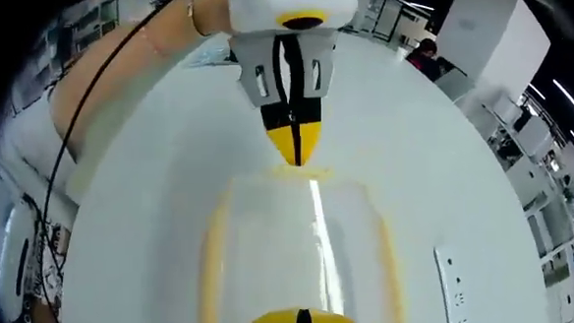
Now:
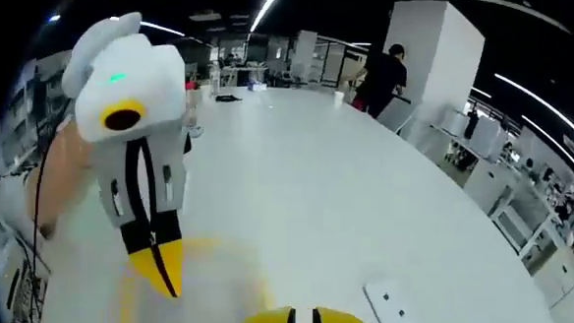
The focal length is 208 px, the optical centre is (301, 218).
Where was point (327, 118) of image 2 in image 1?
[392, 71]
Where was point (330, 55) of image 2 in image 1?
[385, 9]
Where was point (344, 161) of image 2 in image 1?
[414, 118]
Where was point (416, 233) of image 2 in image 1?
[473, 208]
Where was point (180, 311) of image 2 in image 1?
[254, 248]
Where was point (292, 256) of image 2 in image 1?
[375, 202]
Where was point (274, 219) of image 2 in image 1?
[356, 160]
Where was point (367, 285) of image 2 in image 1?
[436, 245]
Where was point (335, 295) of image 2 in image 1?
[411, 250]
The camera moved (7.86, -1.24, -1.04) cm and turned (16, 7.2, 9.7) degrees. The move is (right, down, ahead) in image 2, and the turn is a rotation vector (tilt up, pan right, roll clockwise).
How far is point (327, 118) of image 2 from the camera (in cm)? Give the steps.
Match in image 1: (392, 71)
Lens distortion: too large to triangulate
Depth by eye ≈ 84.5 cm
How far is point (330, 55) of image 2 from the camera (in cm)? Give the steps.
Match in image 1: (385, 9)
Lens distortion: too large to triangulate
Depth by eye ≈ 474.9 cm
